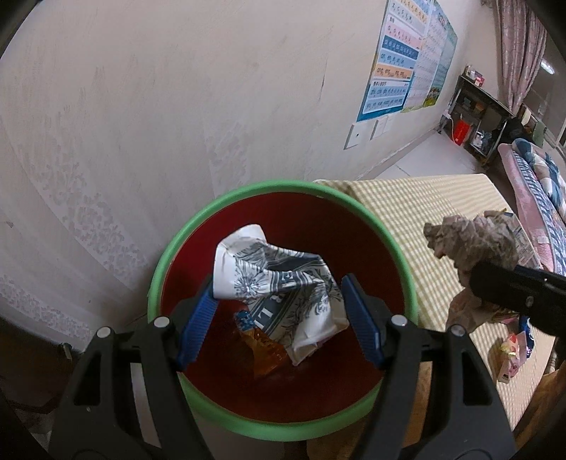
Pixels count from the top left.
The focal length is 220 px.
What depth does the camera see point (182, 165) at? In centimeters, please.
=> 30.4
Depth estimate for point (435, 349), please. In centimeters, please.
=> 5.6
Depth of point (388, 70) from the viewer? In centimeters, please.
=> 47.9
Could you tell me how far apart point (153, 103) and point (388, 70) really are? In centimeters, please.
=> 63.6
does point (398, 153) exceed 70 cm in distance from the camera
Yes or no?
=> yes
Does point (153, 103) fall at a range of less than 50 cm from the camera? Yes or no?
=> yes
